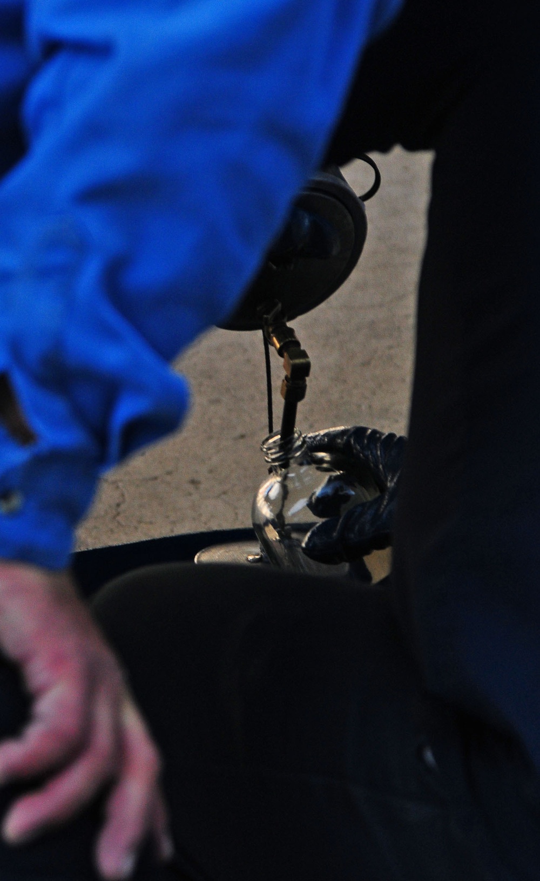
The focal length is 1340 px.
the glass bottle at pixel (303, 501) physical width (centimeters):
9.5
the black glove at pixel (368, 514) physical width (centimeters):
10.4
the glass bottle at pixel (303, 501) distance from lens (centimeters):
108.8
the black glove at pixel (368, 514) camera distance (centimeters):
98.5
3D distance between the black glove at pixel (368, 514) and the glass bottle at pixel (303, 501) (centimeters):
11.3
